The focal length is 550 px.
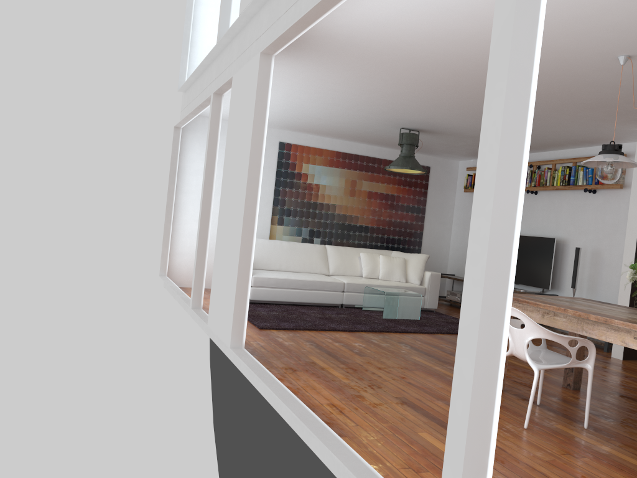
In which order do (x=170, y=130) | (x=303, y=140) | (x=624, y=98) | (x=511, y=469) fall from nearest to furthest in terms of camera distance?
(x=511, y=469) < (x=624, y=98) < (x=303, y=140) < (x=170, y=130)

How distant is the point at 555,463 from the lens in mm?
2852

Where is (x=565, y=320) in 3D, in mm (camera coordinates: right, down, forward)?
(1609, 534, 3600)

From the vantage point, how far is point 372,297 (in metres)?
7.53

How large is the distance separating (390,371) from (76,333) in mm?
5450

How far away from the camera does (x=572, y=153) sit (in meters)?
7.51

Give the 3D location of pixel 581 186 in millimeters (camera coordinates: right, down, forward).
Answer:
(3406, -680, 7133)

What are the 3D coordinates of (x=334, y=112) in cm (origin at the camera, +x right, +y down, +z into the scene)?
(20, -156, 679)

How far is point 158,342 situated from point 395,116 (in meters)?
5.09

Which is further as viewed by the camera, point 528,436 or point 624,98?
point 624,98

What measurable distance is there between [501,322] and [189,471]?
7.27 m

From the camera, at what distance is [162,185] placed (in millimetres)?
9332

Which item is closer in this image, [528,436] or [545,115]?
[528,436]

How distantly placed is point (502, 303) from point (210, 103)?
14.4 feet

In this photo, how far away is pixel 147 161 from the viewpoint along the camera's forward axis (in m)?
9.21

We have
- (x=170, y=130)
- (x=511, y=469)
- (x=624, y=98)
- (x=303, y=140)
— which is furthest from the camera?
(x=170, y=130)

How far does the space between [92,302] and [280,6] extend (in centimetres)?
607

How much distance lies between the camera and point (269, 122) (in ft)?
26.1

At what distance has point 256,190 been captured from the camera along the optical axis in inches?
154

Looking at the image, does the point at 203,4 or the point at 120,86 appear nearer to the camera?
the point at 203,4

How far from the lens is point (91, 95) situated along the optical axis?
846 cm

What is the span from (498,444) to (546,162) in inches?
222

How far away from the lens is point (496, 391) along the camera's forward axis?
5.11 feet
